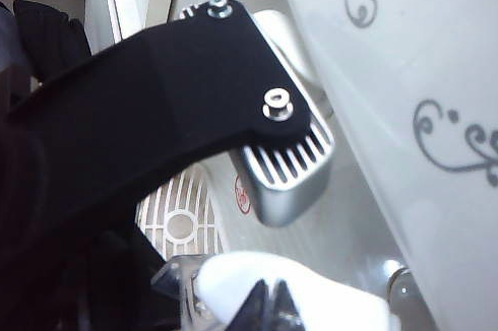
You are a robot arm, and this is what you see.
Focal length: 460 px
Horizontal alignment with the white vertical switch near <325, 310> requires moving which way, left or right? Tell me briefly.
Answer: Relative to my fingers, the white vertical switch near <325, 310> is on my right.
